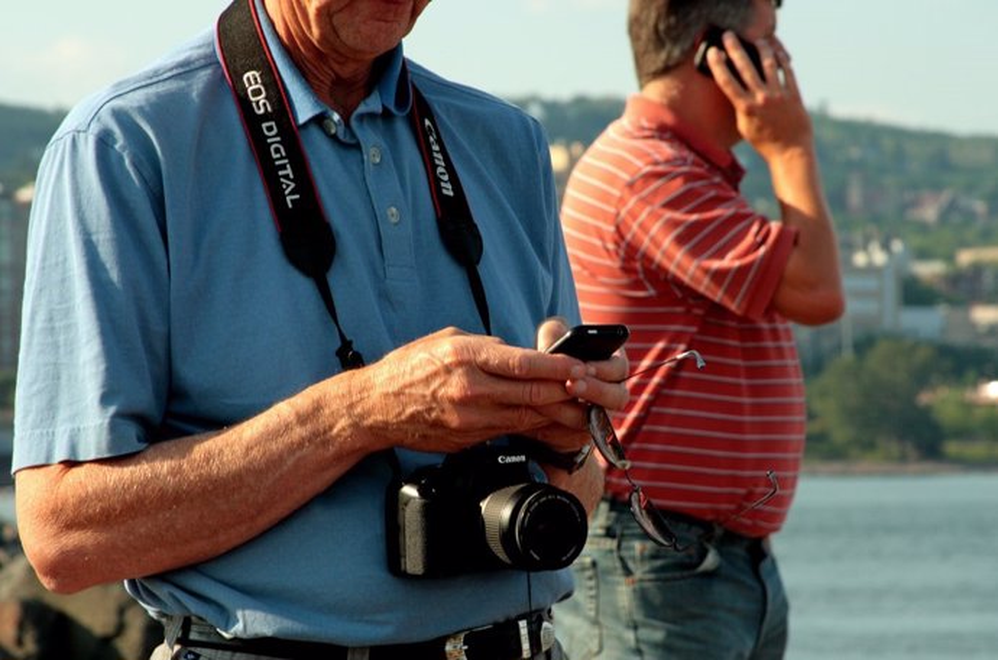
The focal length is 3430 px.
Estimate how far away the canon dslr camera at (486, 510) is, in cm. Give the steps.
Opposite edges: (385, 525), (585, 511)
Physical size ≈ 23.9 cm
Apparent size = √((585 − 385)² + (525 − 511)²) = 200 px
Distance from the camera = focal length × physical size / apparent size = 3430 × 23.9 / 200 = 409.9 cm
